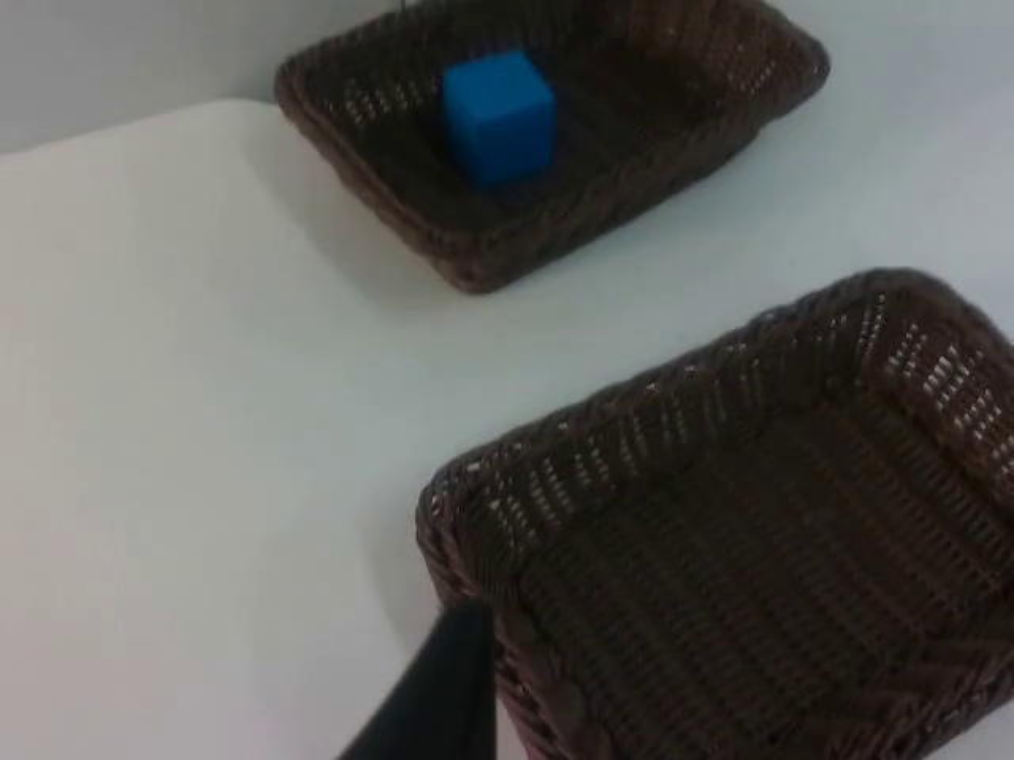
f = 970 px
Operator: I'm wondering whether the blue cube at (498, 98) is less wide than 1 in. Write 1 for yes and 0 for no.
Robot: 0
